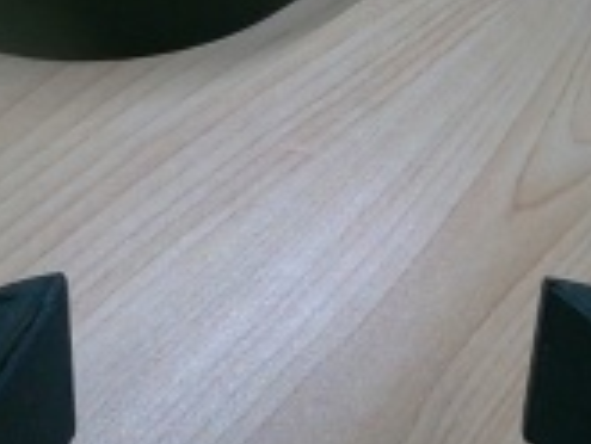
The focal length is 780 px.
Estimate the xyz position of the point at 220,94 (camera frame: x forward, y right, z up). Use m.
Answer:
(0.214, -0.021, 0.034)

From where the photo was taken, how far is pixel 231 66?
0.223 meters

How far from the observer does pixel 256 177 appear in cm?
19.4

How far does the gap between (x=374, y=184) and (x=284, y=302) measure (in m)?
0.043

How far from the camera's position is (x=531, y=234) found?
0.186 meters

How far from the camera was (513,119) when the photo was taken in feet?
0.698

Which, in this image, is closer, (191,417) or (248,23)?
(191,417)

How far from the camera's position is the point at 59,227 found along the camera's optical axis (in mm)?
179

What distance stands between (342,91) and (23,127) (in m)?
0.086

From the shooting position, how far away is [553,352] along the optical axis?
97 millimetres

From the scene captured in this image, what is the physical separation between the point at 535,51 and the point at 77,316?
0.495 ft

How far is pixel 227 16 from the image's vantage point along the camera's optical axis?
22.7 cm

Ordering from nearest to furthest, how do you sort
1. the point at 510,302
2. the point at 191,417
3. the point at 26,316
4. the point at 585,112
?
the point at 26,316 → the point at 191,417 → the point at 510,302 → the point at 585,112

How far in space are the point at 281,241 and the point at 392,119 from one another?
0.171 feet

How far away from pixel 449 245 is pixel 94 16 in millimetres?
112

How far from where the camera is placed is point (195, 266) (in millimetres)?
173

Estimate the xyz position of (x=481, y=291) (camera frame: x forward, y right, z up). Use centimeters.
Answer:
(17.3, 4.0, -1.6)

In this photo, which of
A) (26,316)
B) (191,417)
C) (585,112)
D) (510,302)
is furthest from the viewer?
(585,112)

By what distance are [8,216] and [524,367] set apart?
0.395ft

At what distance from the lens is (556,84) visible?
0.224 m

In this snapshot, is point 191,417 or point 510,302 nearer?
point 191,417

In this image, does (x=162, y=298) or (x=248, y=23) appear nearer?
(x=162, y=298)

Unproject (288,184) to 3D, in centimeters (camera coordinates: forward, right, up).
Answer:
(19.2, -0.2, 0.9)
